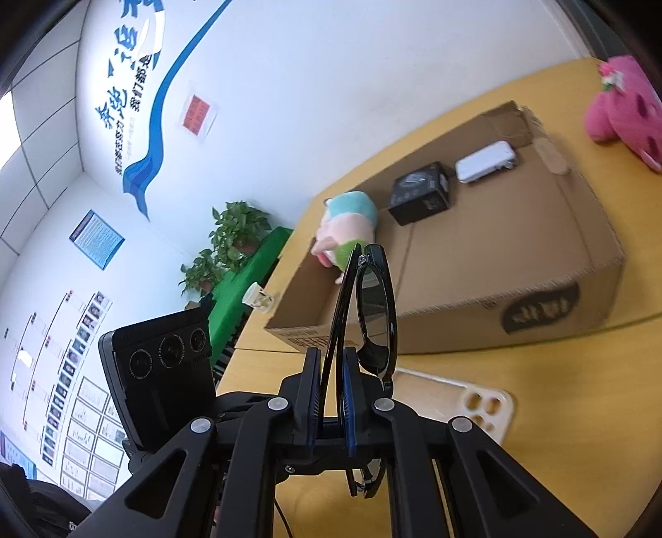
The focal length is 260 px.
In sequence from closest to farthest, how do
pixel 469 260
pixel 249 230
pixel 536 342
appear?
pixel 536 342
pixel 469 260
pixel 249 230

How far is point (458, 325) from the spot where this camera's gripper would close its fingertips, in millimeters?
115

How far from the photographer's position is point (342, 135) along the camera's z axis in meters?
0.843

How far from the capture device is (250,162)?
3.563 ft

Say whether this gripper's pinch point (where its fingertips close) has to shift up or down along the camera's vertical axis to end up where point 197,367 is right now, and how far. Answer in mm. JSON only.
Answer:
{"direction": "down", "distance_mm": 21}

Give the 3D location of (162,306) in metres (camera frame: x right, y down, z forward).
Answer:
(-1.622, 0.186, 2.045)

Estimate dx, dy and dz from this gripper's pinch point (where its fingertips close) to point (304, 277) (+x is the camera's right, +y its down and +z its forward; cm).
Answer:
(-4.9, -5.5, 32.8)

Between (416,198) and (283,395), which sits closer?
(283,395)

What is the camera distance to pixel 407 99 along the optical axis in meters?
0.641

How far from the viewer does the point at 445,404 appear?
8.00 inches

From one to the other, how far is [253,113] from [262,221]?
0.624m

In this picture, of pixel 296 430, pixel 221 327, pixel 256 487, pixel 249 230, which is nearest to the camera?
pixel 256 487

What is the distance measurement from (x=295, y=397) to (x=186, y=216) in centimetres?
202.1

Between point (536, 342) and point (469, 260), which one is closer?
point (536, 342)

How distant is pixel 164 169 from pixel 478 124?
68.83 inches

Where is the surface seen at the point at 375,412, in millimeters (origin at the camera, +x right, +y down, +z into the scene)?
(14, 40, 72)

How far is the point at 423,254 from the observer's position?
0.347m

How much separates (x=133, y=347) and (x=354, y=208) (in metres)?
0.402

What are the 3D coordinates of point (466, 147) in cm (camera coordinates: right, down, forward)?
(23.2, -24.0, 34.4)

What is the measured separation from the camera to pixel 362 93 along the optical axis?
67.4 centimetres

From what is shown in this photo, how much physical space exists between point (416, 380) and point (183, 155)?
157.0 cm

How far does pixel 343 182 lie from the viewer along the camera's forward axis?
94.2 cm

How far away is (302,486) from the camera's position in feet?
0.840

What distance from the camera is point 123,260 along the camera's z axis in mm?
1842

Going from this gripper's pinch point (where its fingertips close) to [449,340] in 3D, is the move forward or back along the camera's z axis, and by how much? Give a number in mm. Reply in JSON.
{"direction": "forward", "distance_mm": 83}

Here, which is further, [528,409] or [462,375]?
[462,375]

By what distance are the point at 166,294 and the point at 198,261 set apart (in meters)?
0.477
